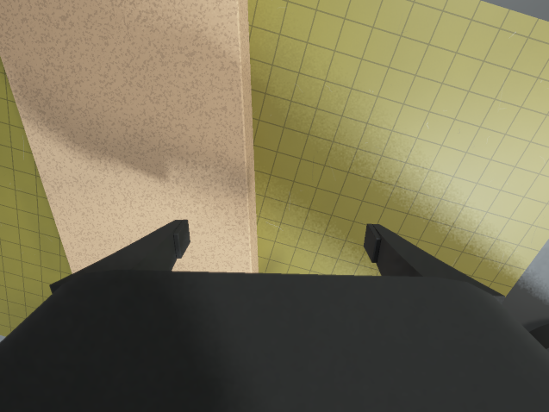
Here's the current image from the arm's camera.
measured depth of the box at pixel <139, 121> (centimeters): 16.7
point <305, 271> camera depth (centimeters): 23.4
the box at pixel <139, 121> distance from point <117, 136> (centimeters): 1.7
